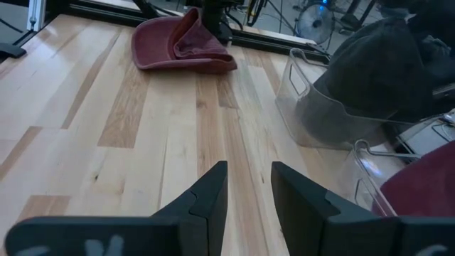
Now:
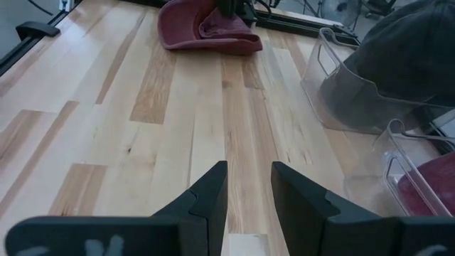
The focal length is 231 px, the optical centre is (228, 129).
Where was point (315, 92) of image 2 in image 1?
[288, 110]
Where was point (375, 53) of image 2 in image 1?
[341, 73]
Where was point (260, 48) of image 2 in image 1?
[235, 67]
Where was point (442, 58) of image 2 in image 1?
[400, 79]
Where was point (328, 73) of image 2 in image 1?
[299, 93]
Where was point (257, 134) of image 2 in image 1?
[231, 154]
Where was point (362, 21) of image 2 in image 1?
[337, 37]
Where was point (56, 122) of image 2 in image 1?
[15, 150]
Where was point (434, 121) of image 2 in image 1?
[400, 135]
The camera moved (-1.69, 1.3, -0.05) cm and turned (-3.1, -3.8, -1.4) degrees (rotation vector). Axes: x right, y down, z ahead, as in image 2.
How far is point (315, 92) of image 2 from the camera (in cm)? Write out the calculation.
Match in image 1: (288, 110)
Lens distortion: small
Corrected for the turn = (288, 110) rotated by (3.1, 3.8, 1.4) degrees = (306, 99)
Disparity in x = 306 - 315 = -9 px, too small to triangulate
Estimated depth ≈ 41.7 cm
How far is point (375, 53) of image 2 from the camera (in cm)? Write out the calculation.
Match in image 1: (341, 73)
Lens distortion: small
Corrected for the turn = (341, 73) rotated by (3.1, 3.8, 1.4) degrees = (364, 60)
Disparity in x = 364 - 375 = -11 px
Pixels from centre = 364 - 228 = 136 px
Depth = (focal length · move right - pixels from centre · move ahead) / disparity = (231 · (-1.69) - 136 · (-0.05)) / (-11) = (-390.39 - (-6.8)) / (-11) = -383.59 / (-11) = 34.9 cm
